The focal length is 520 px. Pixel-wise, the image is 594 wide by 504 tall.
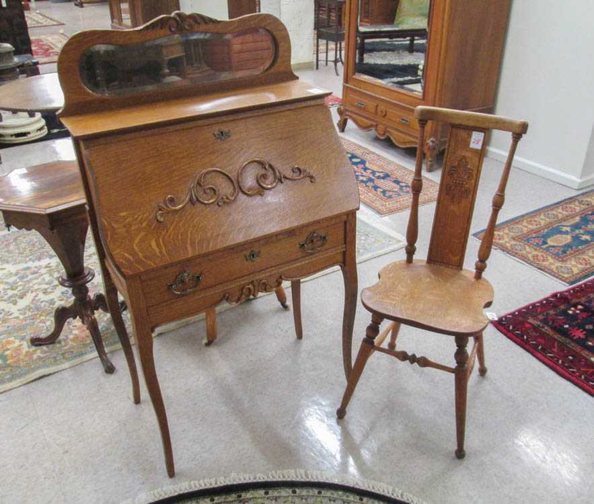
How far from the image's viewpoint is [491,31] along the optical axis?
3.55 metres

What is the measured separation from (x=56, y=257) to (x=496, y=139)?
3186mm

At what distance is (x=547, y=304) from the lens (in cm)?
240

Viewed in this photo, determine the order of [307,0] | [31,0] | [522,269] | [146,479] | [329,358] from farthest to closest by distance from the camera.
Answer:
[31,0]
[307,0]
[522,269]
[329,358]
[146,479]

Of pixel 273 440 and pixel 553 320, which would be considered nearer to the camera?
pixel 273 440

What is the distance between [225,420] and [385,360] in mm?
685

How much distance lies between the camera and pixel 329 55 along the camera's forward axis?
283 inches

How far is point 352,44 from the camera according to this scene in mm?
4094

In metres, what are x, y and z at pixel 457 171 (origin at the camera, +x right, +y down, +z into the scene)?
(0.54, -0.27, 1.77)

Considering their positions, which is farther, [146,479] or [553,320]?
[553,320]

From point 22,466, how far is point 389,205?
241 cm

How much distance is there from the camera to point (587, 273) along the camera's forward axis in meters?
2.63

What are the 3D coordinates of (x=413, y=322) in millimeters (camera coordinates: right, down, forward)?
(351, 212, 1576)

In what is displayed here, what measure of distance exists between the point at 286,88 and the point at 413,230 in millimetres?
686

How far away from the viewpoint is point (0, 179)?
1932mm

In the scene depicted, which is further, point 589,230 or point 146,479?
point 589,230

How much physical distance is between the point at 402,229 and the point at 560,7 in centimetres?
178

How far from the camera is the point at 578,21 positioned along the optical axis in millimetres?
3230

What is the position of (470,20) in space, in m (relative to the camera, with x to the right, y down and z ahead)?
(1.13, -1.51, 3.40)

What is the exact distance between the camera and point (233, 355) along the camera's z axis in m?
2.15

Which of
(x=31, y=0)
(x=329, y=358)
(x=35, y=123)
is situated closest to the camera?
(x=329, y=358)

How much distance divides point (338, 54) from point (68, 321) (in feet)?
18.5

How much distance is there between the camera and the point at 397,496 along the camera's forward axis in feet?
5.12
